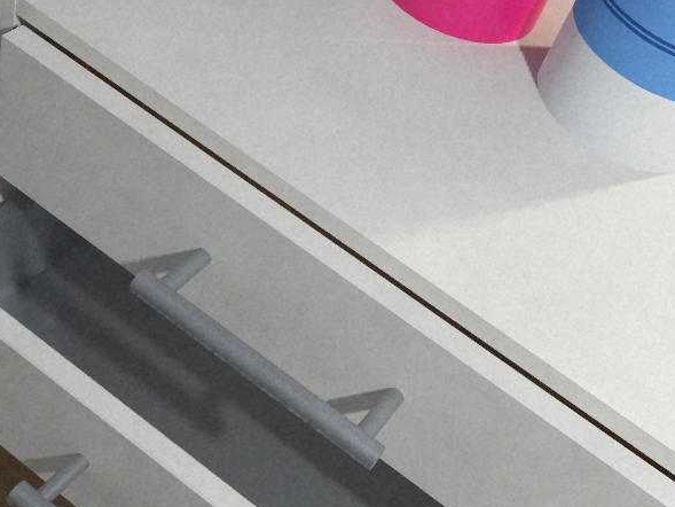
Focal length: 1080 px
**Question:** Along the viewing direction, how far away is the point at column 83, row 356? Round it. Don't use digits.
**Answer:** fifty-six centimetres

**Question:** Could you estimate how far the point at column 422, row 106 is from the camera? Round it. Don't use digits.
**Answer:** forty-eight centimetres

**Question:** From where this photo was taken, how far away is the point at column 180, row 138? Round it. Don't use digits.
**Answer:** forty-four centimetres

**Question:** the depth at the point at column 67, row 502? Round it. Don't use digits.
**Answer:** seventy-one centimetres

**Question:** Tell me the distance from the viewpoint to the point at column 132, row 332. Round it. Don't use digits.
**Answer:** fifty-eight centimetres

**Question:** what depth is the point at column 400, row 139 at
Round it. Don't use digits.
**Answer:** forty-six centimetres

